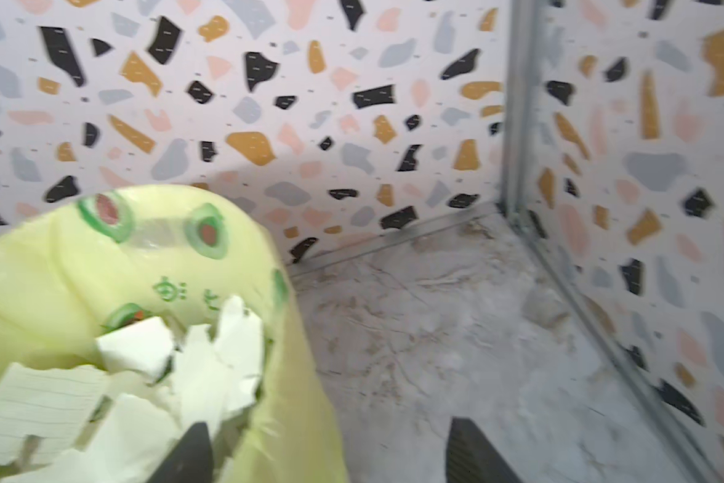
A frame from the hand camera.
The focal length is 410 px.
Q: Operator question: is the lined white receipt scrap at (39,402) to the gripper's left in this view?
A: Yep.
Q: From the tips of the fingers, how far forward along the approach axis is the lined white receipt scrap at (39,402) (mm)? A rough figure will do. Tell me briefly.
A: That'd be 127mm.
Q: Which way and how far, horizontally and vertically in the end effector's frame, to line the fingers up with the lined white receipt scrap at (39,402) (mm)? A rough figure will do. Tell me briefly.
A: Shift 196mm left and 143mm down.
